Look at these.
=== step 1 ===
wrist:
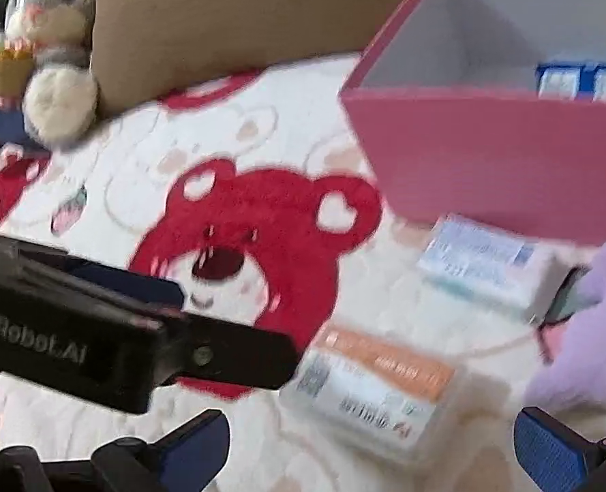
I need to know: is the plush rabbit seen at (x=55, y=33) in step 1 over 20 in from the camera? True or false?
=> True.
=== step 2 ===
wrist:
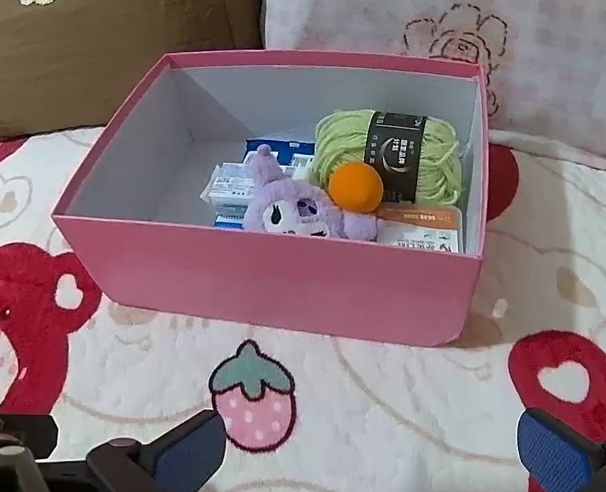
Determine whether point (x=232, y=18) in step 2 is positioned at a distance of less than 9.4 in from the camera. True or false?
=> False.
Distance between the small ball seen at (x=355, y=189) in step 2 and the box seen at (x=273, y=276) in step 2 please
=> 3.6 in.
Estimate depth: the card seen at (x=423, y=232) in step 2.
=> 14.5 in.
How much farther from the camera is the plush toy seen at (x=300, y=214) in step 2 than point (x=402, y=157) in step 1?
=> 2.4 in.
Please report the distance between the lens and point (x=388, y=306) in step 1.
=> 11.8 in.
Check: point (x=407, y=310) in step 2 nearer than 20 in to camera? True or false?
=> True.
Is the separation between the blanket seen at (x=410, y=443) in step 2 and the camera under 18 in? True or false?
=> True.
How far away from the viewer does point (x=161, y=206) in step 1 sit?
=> 19.1 in.
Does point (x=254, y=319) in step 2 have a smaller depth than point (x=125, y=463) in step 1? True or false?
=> False.
